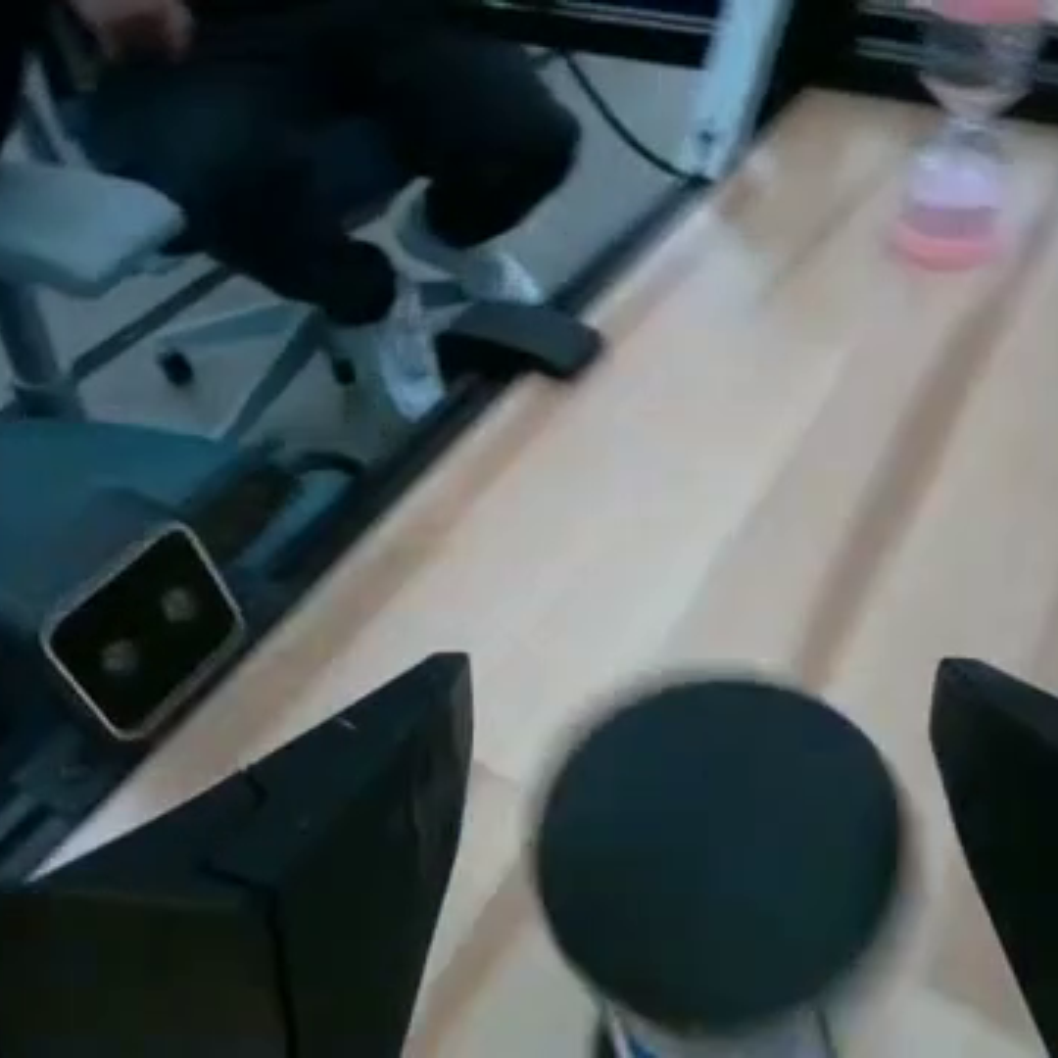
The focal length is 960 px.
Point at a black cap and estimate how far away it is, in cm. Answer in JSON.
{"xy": [721, 812], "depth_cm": 11.6}
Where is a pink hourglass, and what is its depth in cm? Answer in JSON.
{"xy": [944, 210], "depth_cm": 36.2}
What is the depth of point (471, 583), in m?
0.275
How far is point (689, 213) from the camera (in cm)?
41.4
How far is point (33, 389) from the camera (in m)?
0.754
